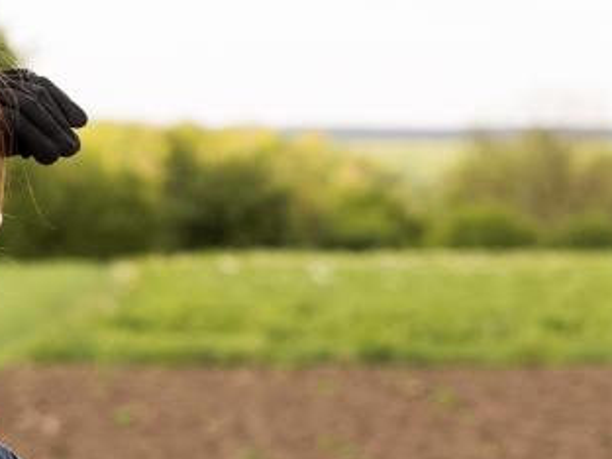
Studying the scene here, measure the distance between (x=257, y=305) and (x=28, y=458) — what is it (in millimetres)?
8511

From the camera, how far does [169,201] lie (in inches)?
2214

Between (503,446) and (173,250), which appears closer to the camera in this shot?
(503,446)

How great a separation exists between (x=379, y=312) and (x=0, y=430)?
7332 millimetres

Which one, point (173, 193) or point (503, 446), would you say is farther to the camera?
point (173, 193)

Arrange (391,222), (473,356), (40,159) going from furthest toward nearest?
(391,222)
(473,356)
(40,159)

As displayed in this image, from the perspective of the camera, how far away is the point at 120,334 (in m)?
15.4

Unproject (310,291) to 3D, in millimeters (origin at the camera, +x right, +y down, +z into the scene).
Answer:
(66, 859, 19513)

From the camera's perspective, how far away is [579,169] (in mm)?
75848

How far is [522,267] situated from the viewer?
23.7 metres

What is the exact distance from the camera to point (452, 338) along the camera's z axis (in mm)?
15311

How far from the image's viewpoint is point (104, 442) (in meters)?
9.79

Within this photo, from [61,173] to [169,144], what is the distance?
186 inches

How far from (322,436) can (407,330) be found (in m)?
5.39

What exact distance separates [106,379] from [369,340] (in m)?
3.10

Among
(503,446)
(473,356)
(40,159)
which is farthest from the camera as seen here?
(473,356)

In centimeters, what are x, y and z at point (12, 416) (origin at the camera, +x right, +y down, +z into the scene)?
(-229, 145, 1074)

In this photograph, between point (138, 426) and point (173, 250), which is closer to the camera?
point (138, 426)

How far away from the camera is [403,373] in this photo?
1319 centimetres

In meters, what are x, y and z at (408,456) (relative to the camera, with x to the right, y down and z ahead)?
(0.69, 1.51, 9.33)

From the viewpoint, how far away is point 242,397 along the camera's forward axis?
11.9m

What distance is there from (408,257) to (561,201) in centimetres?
4732

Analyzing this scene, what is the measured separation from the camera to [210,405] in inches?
451
